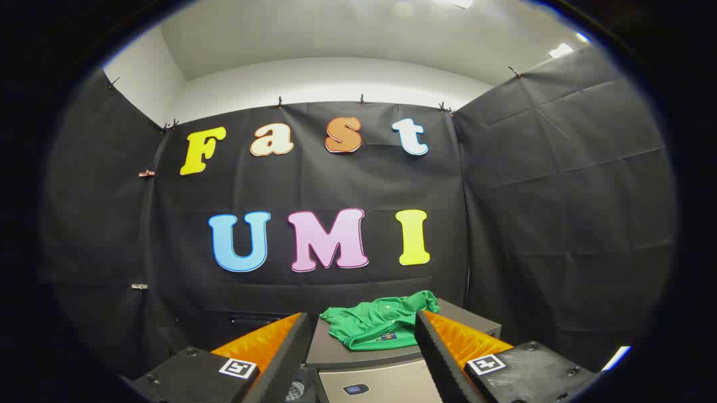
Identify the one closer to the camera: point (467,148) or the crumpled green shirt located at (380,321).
I'd say the crumpled green shirt located at (380,321).

